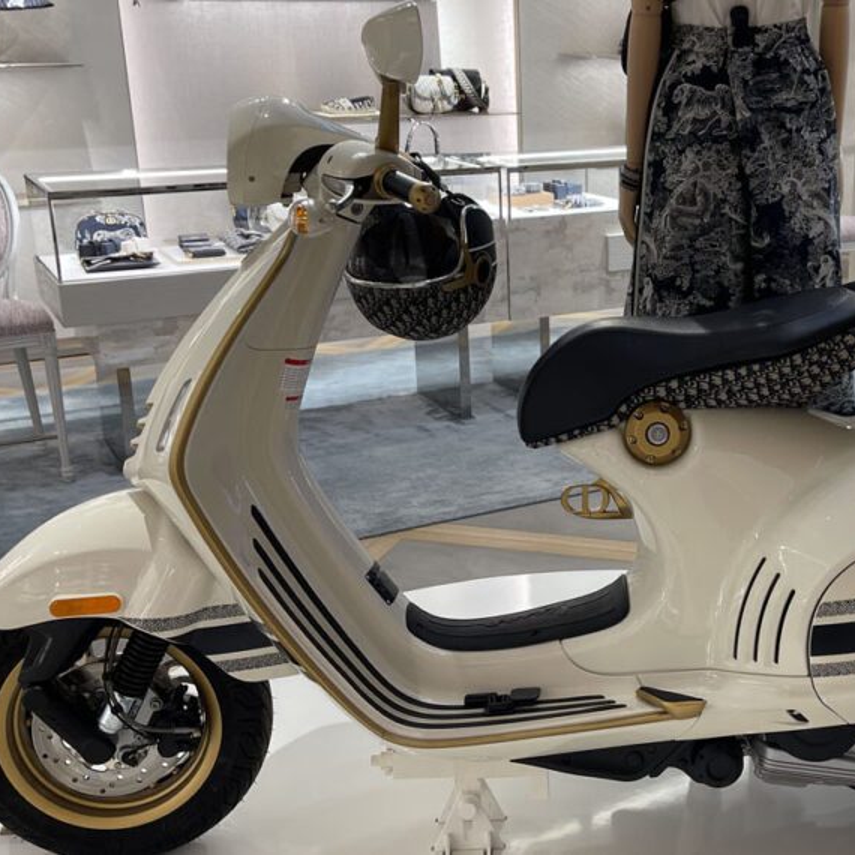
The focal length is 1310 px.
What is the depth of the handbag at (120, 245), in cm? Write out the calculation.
Opposite edges: (77, 252), (154, 252)
Real span ≈ 20.6 cm
Apparent span = 154 - 77 = 77 px
Depth = focal length × real span / apparent span = 1310 × 20.6 / 77 = 350.5 cm
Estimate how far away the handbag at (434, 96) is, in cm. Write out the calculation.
Opposite edges: (406, 95), (461, 95)
Real span ≈ 23.2 cm
Apparent span = 461 - 406 = 55 px
Depth = focal length × real span / apparent span = 1310 × 23.2 / 55 = 552.6 cm
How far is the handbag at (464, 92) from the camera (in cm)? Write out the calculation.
Opposite edges: (429, 72), (488, 111)
Real span ≈ 30.9 cm
Apparent span = √((488 - 429)² + (111 - 72)²) = 71 px
Depth = focal length × real span / apparent span = 1310 × 30.9 / 71 = 570.1 cm
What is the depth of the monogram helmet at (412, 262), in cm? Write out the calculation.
Opposite edges: (474, 199), (377, 329)
Real span ≈ 19.6 cm
Apparent span = √((474 - 377)² + (329 - 199)²) = 162 px
Depth = focal length × real span / apparent span = 1310 × 19.6 / 162 = 158.5 cm
